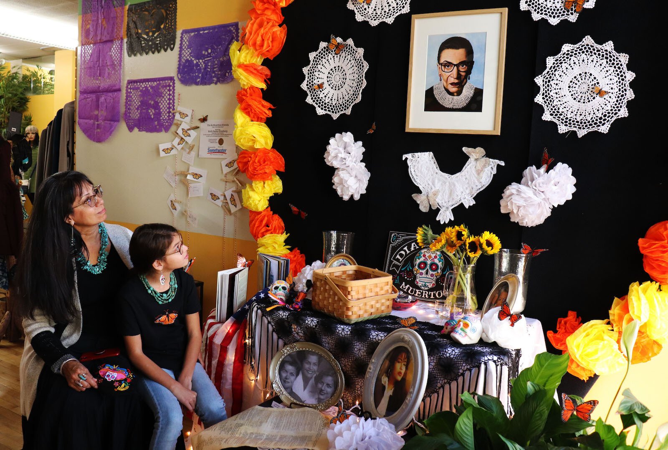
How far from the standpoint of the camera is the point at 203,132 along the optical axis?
131 inches

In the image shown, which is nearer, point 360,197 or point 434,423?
point 434,423

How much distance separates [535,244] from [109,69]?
132 inches

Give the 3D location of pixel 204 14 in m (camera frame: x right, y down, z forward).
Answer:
(-0.86, -1.39, 3.27)

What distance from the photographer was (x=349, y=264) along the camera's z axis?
2.44m

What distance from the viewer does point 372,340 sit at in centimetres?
190

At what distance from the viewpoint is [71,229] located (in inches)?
80.0

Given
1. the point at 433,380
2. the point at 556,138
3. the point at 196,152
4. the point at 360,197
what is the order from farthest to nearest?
the point at 196,152, the point at 360,197, the point at 556,138, the point at 433,380

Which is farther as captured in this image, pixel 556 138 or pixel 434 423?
pixel 556 138

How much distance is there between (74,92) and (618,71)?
4154 millimetres

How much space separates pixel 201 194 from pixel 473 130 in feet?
6.23

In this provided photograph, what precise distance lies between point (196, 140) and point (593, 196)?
2438mm

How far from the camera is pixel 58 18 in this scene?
530cm

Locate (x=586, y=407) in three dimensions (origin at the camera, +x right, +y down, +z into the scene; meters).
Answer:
(0.51, 0.37, 1.00)

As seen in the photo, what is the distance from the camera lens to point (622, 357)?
196 centimetres

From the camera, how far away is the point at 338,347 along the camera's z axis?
197 cm

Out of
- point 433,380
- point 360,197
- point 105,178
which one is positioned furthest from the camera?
point 105,178

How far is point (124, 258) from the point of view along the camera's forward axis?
7.23 ft

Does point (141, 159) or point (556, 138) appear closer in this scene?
point (556, 138)

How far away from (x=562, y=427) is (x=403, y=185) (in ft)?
5.40

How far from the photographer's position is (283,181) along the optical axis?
2.88 metres

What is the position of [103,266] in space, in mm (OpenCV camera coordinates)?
(-987, 178, 2115)

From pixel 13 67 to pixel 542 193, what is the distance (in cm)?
793
